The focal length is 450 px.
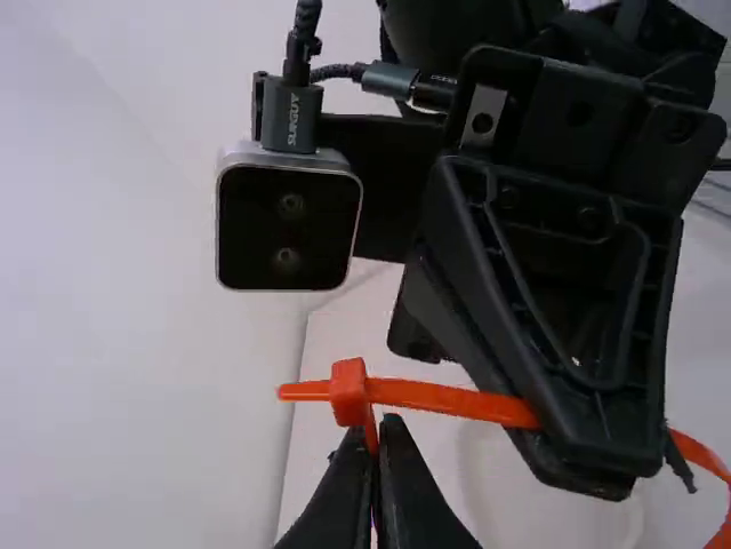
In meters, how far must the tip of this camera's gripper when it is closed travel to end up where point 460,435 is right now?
0.446

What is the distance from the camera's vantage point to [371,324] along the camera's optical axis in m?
0.843

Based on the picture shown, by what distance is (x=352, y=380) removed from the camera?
0.085 meters

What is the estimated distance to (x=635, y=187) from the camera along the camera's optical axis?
11.5cm

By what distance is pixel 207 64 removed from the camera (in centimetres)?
78.4

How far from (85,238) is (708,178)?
0.809 meters

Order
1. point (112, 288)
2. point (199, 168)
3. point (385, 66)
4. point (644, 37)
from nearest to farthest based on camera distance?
point (385, 66) < point (644, 37) < point (112, 288) < point (199, 168)

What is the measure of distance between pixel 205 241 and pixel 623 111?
808mm

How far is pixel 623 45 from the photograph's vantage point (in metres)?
0.189

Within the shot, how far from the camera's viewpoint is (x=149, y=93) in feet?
2.617

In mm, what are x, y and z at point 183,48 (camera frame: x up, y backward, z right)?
(401, -770, -335)

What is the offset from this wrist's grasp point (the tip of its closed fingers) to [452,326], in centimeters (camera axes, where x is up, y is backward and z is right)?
(2.4, -0.5, 1.7)

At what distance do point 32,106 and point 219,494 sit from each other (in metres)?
0.592

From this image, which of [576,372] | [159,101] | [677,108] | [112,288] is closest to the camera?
[576,372]

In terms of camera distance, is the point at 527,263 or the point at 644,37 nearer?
the point at 527,263

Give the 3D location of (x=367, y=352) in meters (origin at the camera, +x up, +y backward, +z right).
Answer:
(-0.128, -0.777, -0.014)

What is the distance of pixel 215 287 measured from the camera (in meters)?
0.777

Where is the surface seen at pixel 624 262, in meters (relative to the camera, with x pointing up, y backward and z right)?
(0.004, -0.107, 0.060)

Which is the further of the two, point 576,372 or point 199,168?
point 199,168

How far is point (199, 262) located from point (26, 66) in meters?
0.376

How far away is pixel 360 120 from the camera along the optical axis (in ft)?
0.447

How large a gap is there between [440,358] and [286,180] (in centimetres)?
7.8

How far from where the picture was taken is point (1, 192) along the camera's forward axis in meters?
0.508

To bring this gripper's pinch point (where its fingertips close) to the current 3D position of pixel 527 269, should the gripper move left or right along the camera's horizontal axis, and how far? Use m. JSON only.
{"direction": "right", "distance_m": 0.039}

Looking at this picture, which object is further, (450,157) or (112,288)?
(112,288)

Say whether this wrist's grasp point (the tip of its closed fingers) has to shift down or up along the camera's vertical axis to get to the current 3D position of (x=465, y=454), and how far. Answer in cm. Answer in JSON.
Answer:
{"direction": "down", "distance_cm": 16.0}
